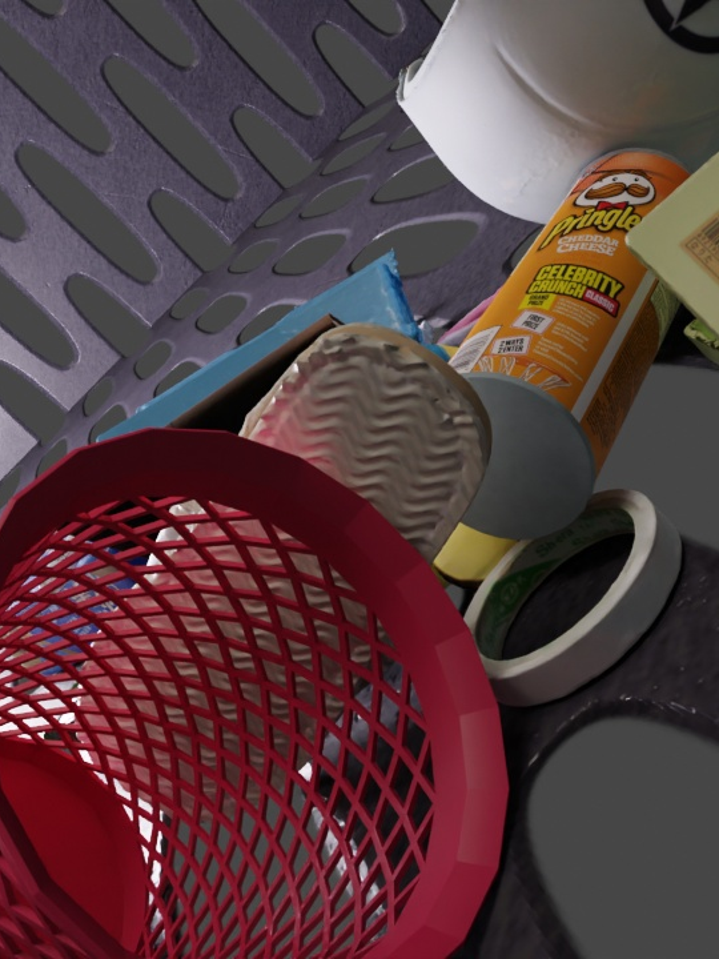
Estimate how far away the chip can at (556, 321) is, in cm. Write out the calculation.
Opposite edges: (652, 151), (472, 529)
Actual size across the line of sight: about 18.3 cm
Size in pixels = sqrt((652 - 472)^2 + (529 - 151)^2) = 419 px
Focal length: about 1220 px
Distance from the camera = focal length * actual size / size in pixels = 1220 * 18.3 / 419 = 53.3 cm
